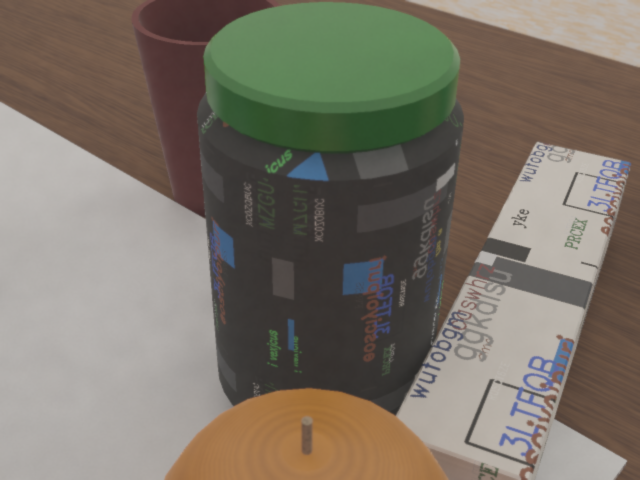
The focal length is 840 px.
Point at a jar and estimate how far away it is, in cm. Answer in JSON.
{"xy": [328, 197], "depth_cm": 22.3}
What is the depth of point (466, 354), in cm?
27.4
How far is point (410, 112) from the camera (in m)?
0.218
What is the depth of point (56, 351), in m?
0.323
